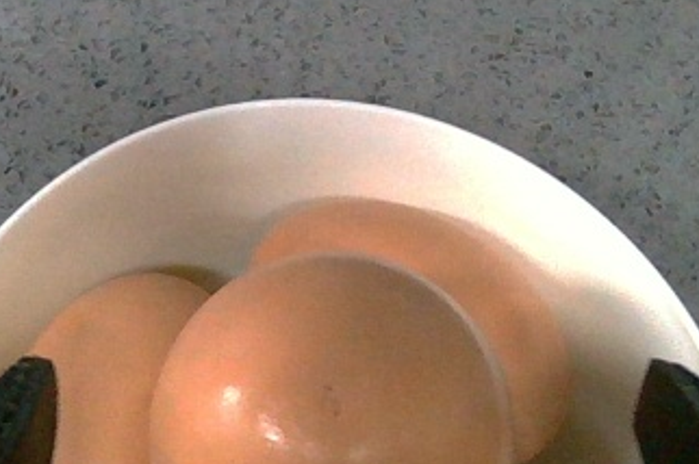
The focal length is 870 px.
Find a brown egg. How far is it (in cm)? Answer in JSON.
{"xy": [333, 443], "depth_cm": 8.5}
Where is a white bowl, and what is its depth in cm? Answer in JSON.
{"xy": [187, 191], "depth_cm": 14.6}
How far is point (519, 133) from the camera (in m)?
0.203
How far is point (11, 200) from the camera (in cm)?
18.8
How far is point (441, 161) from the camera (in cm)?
14.3
